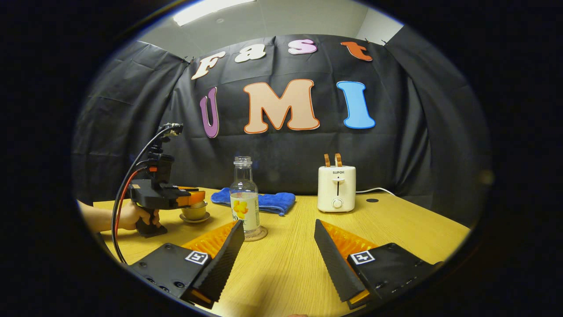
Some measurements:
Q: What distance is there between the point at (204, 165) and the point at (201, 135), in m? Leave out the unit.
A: 0.212
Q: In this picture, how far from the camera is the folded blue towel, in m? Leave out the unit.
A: 0.472
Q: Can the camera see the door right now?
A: no
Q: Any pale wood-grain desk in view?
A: yes
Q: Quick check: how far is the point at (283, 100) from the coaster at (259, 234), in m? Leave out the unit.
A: 0.612
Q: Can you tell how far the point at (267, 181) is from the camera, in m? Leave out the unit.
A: 0.660
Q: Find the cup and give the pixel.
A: (195, 212)
